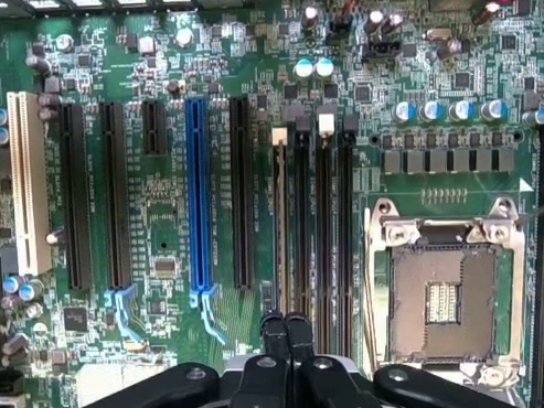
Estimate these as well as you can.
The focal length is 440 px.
1. For this image, determine the depth of the surface at (x=194, y=97). (in cm) Answer in a sentence.
That's 19.7 centimetres.
2. Camera-to-empty CPU socket at (x=445, y=292) range? (in cm) Tell me briefly.
Close to 21.4 centimetres.
3. Estimate the distance between the camera and the surface at (x=330, y=228). (in cm) Tell me briefly.
Maybe 20.9 centimetres.
4. Next, the distance between the surface at (x=340, y=282) and the empty CPU socket at (x=445, y=292). (in cm) Answer in a sentence.
It's about 5.1 centimetres.
5. Looking at this photo, what's the depth of the surface at (x=386, y=264)? (in cm) Tell me briefly.
21.3 centimetres, roughly.
